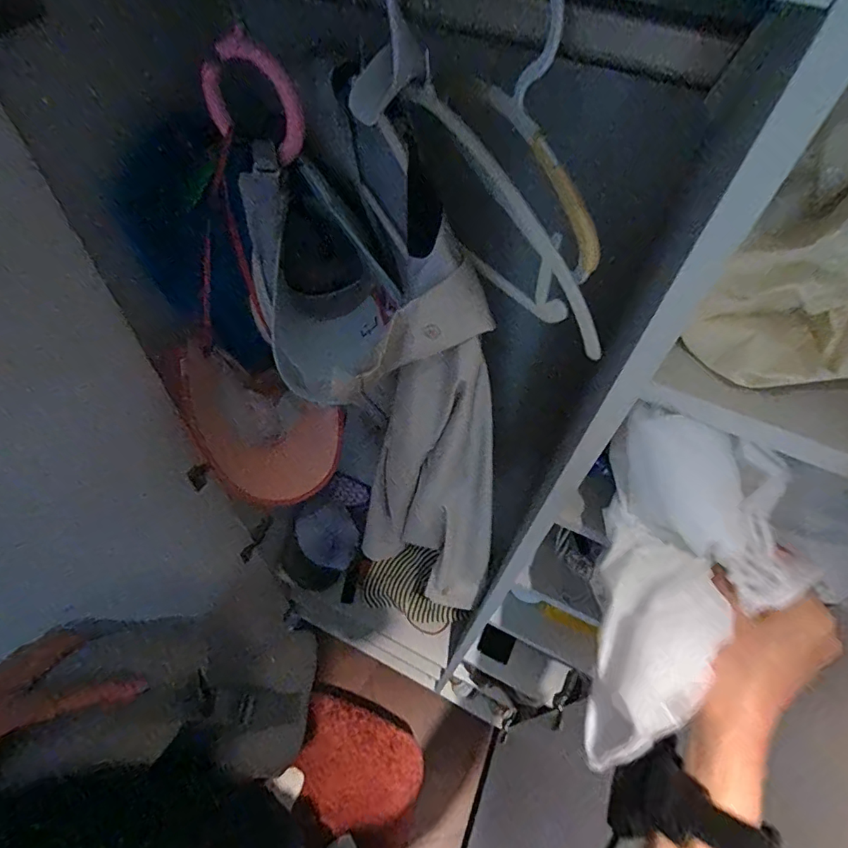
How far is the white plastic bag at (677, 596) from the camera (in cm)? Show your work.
Edge pixels: (650, 405), (601, 773)
Real size ≈ 25.3 cm
Apparent size = sqrt((650 - 601)^2 + (773 - 405)^2) = 371 px
Focal length ≈ 490 px
Depth = focal length * real size / apparent size = 490 * 25.3 / 371 = 33.4 cm
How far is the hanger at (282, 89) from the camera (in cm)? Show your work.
Edge pixels: (214, 43), (299, 155)
Real size ≈ 12.8 cm
Apparent size = sqrt((299 - 214)^2 + (155 - 43)^2) = 141 px
Depth = focal length * real size / apparent size = 490 * 12.8 / 141 = 44.5 cm
